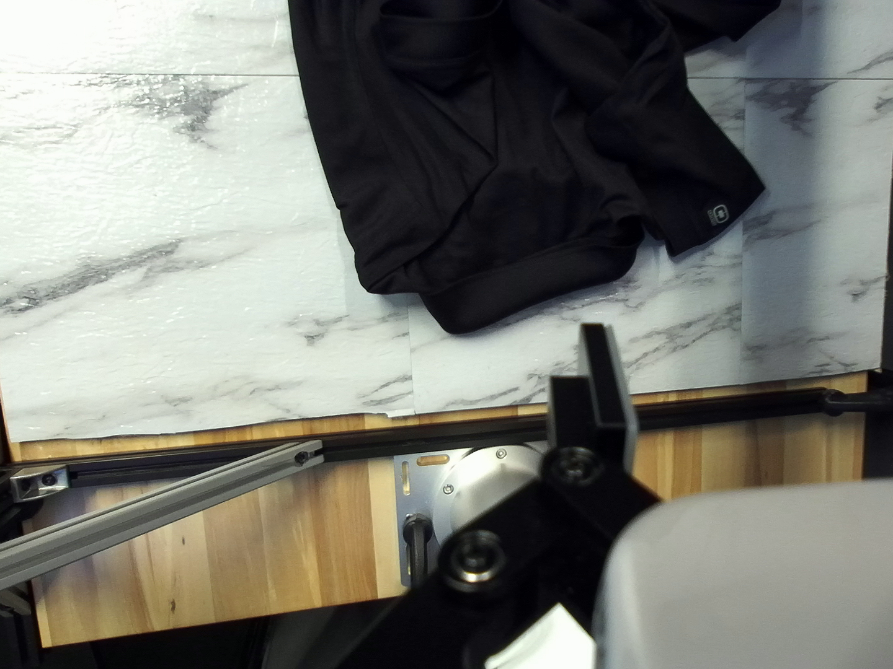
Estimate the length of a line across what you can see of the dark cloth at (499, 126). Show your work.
True size ≈ 29.5 cm
Endpoints: (328, 182), (683, 67)
Size in pixels = √((683 - 328)² + (182 - 67)²) = 373 px
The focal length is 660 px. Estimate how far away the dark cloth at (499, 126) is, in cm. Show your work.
Distance = focal length × true size / size in pixels = 660 × 29.5 / 373 = 52.2 cm
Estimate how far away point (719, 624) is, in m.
0.06
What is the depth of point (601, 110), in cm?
52.5
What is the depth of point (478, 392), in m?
0.57
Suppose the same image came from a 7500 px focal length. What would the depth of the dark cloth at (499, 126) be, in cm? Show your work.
Distance = focal length × true size / size in pixels = 7500 × 29.5 / 373 = 593.2 cm
